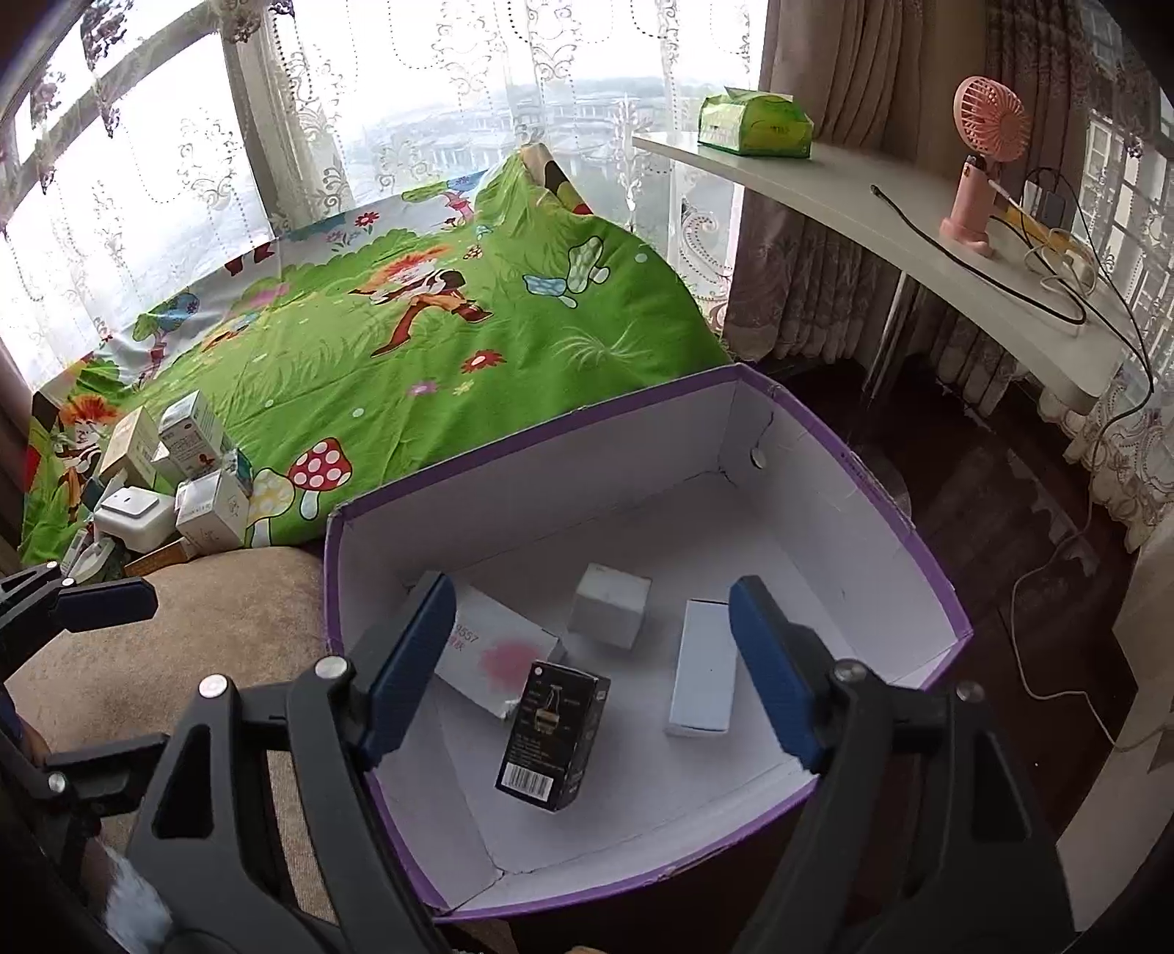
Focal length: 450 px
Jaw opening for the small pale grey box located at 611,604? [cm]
4.6 cm
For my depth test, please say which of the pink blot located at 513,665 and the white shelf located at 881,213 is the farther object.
the white shelf
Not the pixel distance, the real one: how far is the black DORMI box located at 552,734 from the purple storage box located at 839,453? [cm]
23.2 cm
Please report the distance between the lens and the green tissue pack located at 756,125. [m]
0.420 m
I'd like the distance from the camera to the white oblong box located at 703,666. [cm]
24.2 cm
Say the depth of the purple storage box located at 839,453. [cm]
25.2 cm
